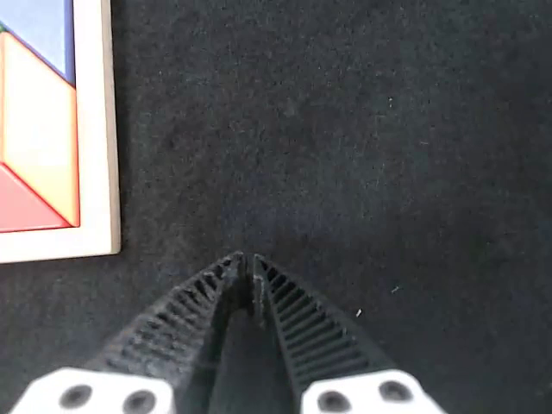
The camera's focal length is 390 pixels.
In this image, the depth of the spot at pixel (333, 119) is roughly 5.7 inches.
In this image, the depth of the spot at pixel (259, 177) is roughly 5.6 inches.
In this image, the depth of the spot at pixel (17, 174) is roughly 5.5 inches.
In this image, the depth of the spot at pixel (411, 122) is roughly 5.7 inches.
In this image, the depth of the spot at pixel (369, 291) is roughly 5.4 inches.
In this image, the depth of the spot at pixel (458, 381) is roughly 5.3 inches.
